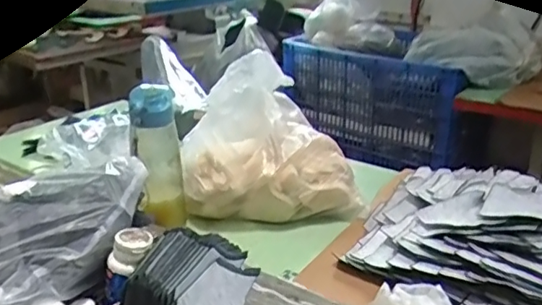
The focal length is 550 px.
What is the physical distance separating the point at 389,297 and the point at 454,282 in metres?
0.125

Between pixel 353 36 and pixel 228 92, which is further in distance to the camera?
pixel 353 36

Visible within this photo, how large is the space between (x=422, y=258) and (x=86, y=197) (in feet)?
1.424

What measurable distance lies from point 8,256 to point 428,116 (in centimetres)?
125.3

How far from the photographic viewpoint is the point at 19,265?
55.1cm

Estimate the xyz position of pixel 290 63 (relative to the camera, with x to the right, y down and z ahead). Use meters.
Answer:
(0.063, -0.293, 1.836)

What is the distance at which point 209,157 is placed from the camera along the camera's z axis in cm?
87.4

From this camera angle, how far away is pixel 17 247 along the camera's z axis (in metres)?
0.563

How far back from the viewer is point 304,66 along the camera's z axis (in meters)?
1.800

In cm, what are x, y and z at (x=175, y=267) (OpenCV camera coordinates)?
(-9.8, 11.8, 56.6)

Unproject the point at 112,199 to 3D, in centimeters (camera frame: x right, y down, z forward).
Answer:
(-17.2, 5.1, 60.1)

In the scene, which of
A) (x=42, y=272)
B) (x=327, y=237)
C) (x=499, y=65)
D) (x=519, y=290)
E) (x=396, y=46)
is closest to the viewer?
(x=42, y=272)

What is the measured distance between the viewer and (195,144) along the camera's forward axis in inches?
35.53

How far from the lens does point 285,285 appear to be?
2.213ft

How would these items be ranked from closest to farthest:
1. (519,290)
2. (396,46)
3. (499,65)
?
1. (519,290)
2. (499,65)
3. (396,46)

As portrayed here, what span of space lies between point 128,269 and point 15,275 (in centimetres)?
10.7

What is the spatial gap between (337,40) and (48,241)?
53.83 inches

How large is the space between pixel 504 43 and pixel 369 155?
569 mm

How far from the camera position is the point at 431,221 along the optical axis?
789mm

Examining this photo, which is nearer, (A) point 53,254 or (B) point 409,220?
(A) point 53,254

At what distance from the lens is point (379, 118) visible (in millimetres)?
1706

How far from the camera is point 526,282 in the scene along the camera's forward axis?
67.9 cm

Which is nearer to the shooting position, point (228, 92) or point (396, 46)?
point (228, 92)
